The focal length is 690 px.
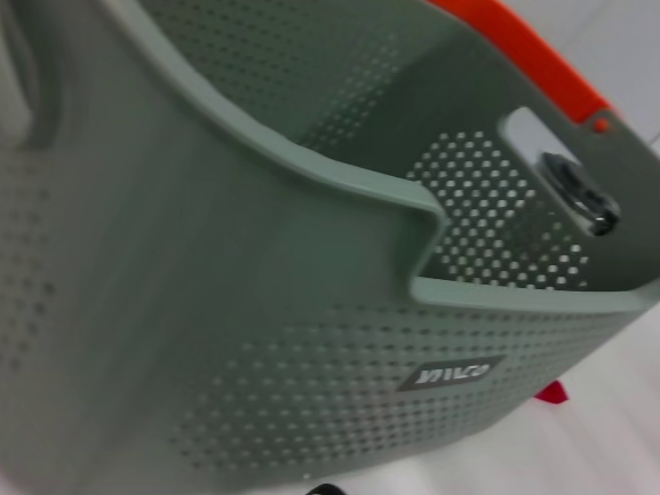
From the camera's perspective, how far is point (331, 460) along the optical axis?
1.072ft

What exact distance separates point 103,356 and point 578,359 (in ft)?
0.937

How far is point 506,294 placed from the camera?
0.840 ft

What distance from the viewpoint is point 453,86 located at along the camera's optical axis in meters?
0.516

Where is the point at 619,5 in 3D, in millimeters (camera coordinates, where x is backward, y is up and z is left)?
(-875, 299, -356)

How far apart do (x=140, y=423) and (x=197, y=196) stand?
99mm

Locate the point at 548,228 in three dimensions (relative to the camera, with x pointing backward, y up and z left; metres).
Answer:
(-0.474, 0.013, -0.146)

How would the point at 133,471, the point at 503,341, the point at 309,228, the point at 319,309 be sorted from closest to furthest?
the point at 309,228 < the point at 319,309 < the point at 133,471 < the point at 503,341

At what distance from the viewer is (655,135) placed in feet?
3.129

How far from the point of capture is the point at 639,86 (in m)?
0.932

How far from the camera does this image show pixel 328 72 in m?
0.485

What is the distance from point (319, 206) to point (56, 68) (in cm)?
8.5

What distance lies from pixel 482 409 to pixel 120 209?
257 millimetres

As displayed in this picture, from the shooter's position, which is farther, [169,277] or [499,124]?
[499,124]

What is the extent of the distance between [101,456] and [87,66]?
5.39 inches

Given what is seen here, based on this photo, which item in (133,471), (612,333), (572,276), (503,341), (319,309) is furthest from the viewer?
(572,276)

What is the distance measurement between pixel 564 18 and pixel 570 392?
520mm

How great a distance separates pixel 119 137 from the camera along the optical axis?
180 mm

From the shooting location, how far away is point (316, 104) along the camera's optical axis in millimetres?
504

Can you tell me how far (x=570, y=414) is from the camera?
21.75 inches

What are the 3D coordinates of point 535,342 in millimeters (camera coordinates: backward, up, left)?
(-324, -43, -94)

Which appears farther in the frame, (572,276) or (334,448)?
(572,276)

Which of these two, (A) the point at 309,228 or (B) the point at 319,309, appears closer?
(A) the point at 309,228
